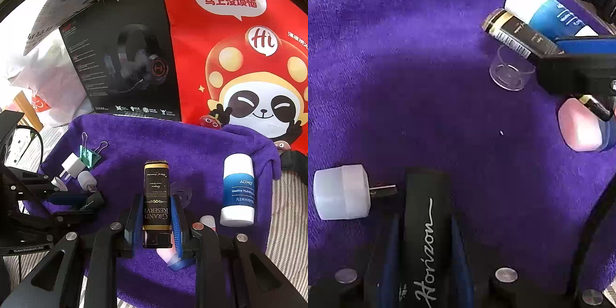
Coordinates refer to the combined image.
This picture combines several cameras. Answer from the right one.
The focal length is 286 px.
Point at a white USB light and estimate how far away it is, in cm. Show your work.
Position in the image: (342, 193)
Endpoints: (313, 195), (396, 187)
Apparent span = sqrt((396 - 313)^2 + (195 - 187)^2) = 83 px
Physical span: about 3.4 cm
Depth = focal length * physical span / apparent span = 286 * 3.4 / 83 = 11.7 cm
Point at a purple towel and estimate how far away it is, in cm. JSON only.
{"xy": [382, 86], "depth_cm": 16.1}
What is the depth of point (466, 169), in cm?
14.4
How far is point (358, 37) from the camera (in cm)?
17.0
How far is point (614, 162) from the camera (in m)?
0.161
